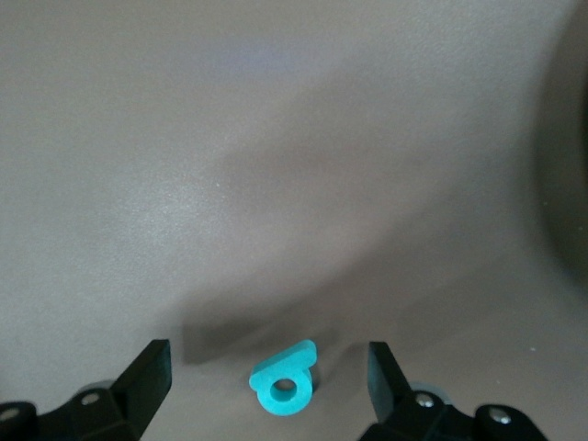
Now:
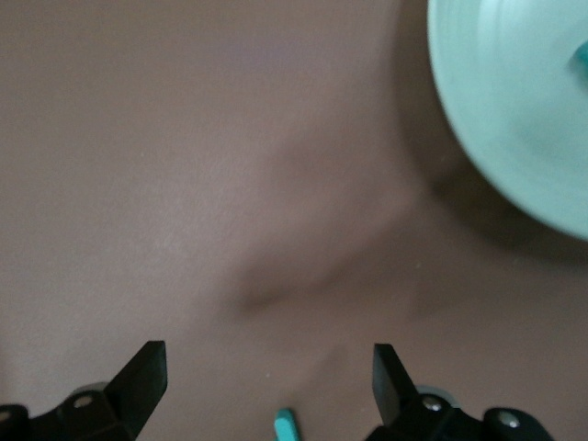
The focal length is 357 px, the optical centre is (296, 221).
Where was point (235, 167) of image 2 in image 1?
[331, 214]
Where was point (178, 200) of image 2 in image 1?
[254, 246]
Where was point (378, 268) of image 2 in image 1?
[486, 349]
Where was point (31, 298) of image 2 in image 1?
[50, 345]
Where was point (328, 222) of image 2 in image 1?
[434, 291]
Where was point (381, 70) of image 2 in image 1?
[523, 120]
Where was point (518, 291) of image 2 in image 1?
out of view
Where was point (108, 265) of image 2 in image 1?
[155, 316]
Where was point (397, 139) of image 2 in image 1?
[529, 202]
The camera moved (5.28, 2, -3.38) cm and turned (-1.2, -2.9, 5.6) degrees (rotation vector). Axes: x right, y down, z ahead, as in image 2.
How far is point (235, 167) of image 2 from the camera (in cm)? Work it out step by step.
Match in image 1: (331, 214)
Lens distortion: small
Corrected for the turn = (331, 214) rotated by (1.2, 2.9, -5.6) degrees = (348, 202)
Parallax in x = 348 - 235 = 113 px
Pixels from centre = 348 - 296 = 52 px
Depth = (focal length × move right - pixels from centre × move ahead) / parallax = (357 × 5.28 - 52 × (-3.38)) / 113 = (1884.96 - (-175.76)) / 113 = 2060.72 / 113 = 18.2 cm
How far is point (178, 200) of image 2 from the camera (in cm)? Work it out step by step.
Match in image 1: (254, 246)
Lens distortion: small
Corrected for the turn = (254, 246) rotated by (1.2, 2.9, -5.6) degrees = (274, 241)
Parallax in x = 274 - 178 = 96 px
Pixels from centre = 274 - 296 = -22 px
Depth = (focal length × move right - pixels from centre × move ahead) / parallax = (357 × 5.28 - (-22) × (-3.38)) / 96 = (1884.96 - 74.36) / 96 = 1810.6 / 96 = 18.9 cm
